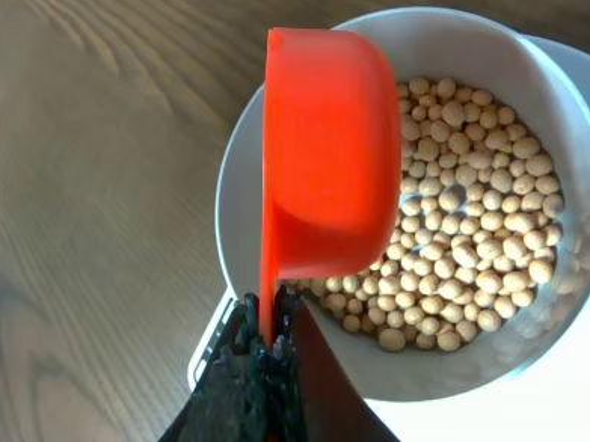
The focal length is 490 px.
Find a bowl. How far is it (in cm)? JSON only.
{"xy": [439, 42], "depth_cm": 15.9}
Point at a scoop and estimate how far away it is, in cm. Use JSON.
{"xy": [332, 150], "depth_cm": 10.0}
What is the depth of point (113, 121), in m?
0.367
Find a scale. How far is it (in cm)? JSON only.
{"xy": [581, 394], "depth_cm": 14.8}
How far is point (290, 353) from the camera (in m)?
0.073
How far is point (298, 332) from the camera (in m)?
0.079
